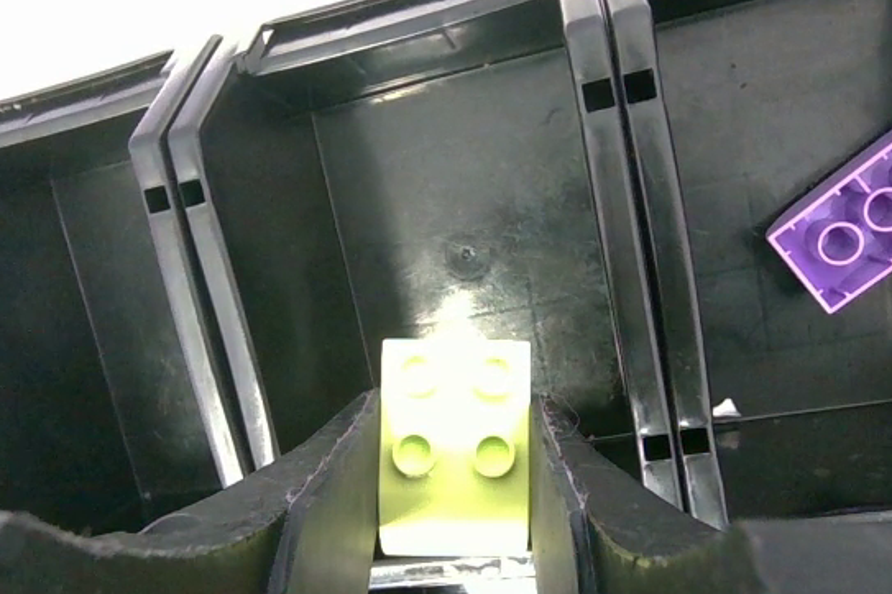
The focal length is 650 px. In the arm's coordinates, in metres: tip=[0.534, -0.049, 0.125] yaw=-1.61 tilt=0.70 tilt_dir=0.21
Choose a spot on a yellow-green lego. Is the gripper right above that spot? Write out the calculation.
Yellow-green lego: at (455, 440)
Where the gripper would land: (456, 410)
Offset right in the image ≈ 0.003 m
Offset up in the image ≈ -0.003 m
Image right, in the arm's axes = (cos(yaw), sin(yaw)) = (cos(-1.61), sin(-1.61)) = (-0.039, -0.999)
Image up, in the arm's axes = (-sin(yaw), cos(yaw)) = (0.999, -0.039)
Move = offset right · image right + offset up · image up = 0.003 · (-0.039, -0.999) + (-0.003) · (0.999, -0.039) = (-0.003, -0.003) m
New position = tip + move = (0.534, -0.049) + (-0.003, -0.003) = (0.531, -0.052) m
Distance to move = √((-0.003)² + (-0.003)²) = 0.004 m
Lined up (within 0.02 m)? 0.004 < 0.02, so yes
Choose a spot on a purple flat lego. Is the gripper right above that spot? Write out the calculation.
Purple flat lego: at (882, 202)
Where the gripper would land: (456, 410)
Offset right in the image ≈ 0.112 m
Offset up in the image ≈ 0.047 m
Image right, in the arm's axes = (cos(yaw), sin(yaw)) = (cos(-1.61), sin(-1.61)) = (-0.039, -0.999)
Image up, in the arm's axes = (-sin(yaw), cos(yaw)) = (0.999, -0.039)
Move = offset right · image right + offset up · image up = 0.112 · (-0.039, -0.999) + 0.047 · (0.999, -0.039) = (0.043, -0.114) m
New position = tip + move = (0.534, -0.049) + (0.043, -0.114) = (0.577, -0.163) m
Distance to move = √(0.043² + (-0.114)²) = 0.122 m
Lined up (within 0.02 m)? 0.122 ≥ 0.02, so no
